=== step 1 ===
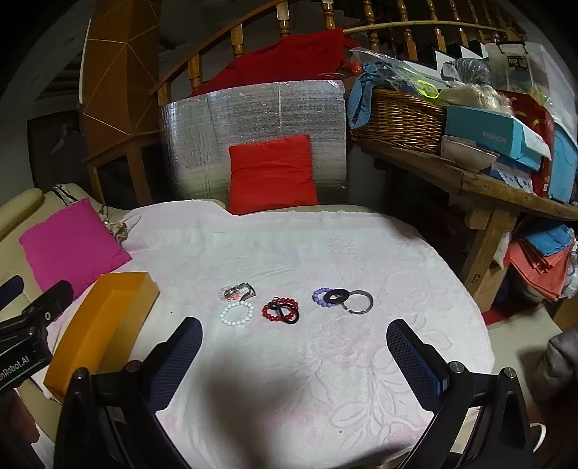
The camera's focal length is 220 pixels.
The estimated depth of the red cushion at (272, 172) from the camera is 38.4 inches.
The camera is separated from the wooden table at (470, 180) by 13.6 inches.
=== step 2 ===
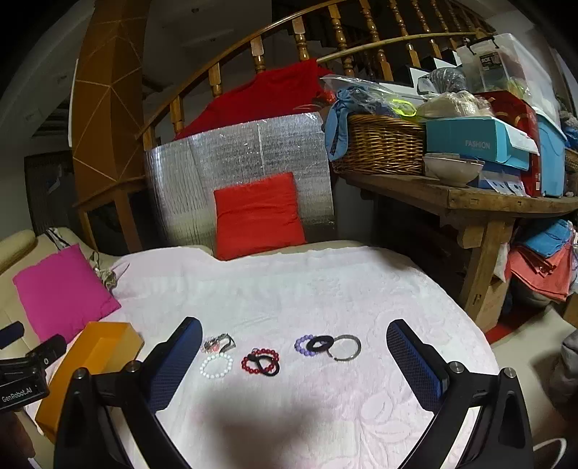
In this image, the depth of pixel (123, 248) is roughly 38.3 inches.
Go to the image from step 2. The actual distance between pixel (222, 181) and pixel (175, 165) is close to 11.4 inches.
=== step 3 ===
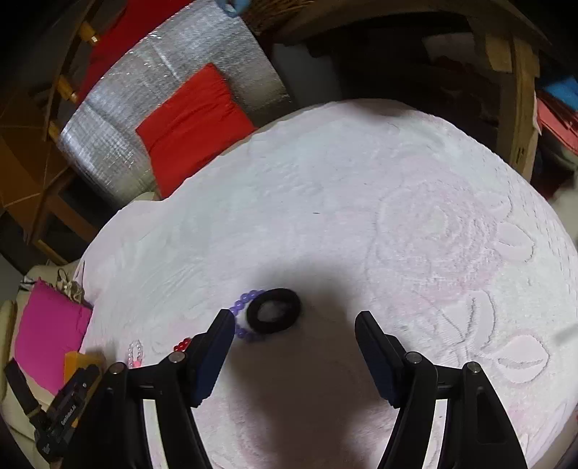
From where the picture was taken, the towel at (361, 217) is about 8.2 inches away.
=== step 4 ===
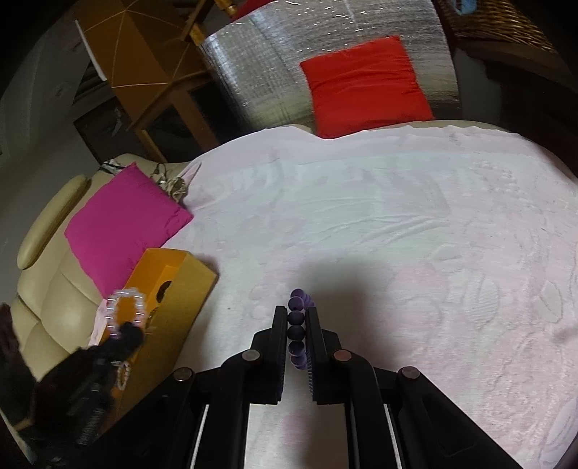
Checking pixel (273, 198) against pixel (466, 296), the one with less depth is pixel (466, 296).
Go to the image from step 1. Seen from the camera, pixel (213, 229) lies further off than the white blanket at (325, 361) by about 16.3 inches.
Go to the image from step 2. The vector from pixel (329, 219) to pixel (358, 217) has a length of 6.8 inches.
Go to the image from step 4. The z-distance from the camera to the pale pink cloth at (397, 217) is 10.2 inches.
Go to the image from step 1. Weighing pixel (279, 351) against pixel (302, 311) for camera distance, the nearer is pixel (279, 351).
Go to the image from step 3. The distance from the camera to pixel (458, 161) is 7.4 inches.
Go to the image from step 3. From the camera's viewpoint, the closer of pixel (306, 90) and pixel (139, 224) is pixel (139, 224).
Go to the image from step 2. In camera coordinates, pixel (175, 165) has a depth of 39.8 inches.
